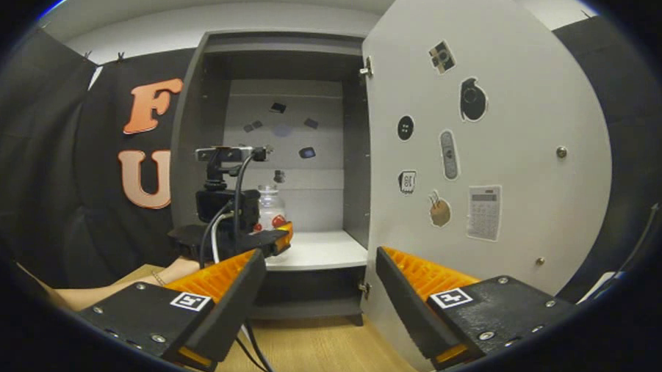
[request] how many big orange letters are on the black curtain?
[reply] two
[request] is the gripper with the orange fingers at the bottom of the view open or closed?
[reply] open
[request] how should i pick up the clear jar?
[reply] gently, gripping around its sides
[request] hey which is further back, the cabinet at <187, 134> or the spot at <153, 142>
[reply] The spot at <153, 142>
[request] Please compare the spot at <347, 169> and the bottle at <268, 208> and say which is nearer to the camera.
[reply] The bottle at <268, 208>
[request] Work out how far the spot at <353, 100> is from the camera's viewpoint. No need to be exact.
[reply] About 580 millimetres
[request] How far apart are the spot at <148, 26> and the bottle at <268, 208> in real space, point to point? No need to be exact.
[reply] About 2006 millimetres
